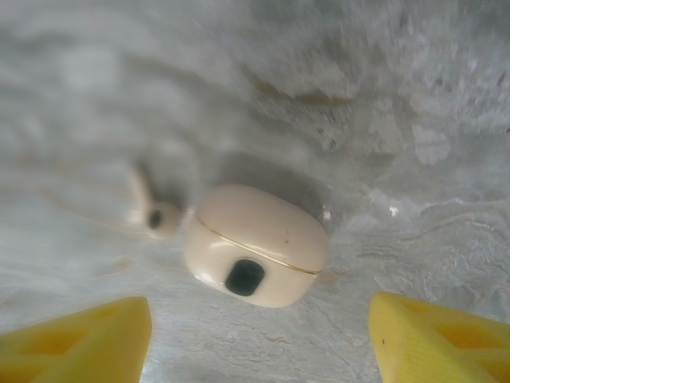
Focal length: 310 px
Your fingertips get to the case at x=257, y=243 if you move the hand 0.1 cm left, 0.9 cm up and 2.2 cm forward.
